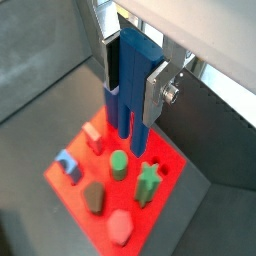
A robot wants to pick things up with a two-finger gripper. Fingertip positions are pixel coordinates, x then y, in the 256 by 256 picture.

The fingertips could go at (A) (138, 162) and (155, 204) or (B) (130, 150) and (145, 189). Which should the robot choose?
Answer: A

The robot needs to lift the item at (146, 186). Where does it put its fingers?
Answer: [[133, 173], [161, 193]]

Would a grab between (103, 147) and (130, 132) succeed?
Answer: No

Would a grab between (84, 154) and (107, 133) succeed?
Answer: Yes

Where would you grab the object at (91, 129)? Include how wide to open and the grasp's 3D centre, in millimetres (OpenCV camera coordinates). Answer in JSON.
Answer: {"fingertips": [[83, 152], [101, 128]], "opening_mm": 59, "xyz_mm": [-72, 21, 354]}

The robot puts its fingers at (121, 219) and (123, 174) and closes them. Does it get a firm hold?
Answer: No

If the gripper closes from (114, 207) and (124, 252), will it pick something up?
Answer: Yes

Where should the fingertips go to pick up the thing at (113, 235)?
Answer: [[102, 228], [137, 228]]

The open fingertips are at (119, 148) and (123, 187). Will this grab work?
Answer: No

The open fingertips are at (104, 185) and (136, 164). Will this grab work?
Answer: No

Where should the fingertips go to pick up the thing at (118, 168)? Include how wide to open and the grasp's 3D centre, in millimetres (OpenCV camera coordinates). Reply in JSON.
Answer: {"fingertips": [[107, 176], [129, 160]], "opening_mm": 53, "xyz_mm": [-13, 64, 331]}

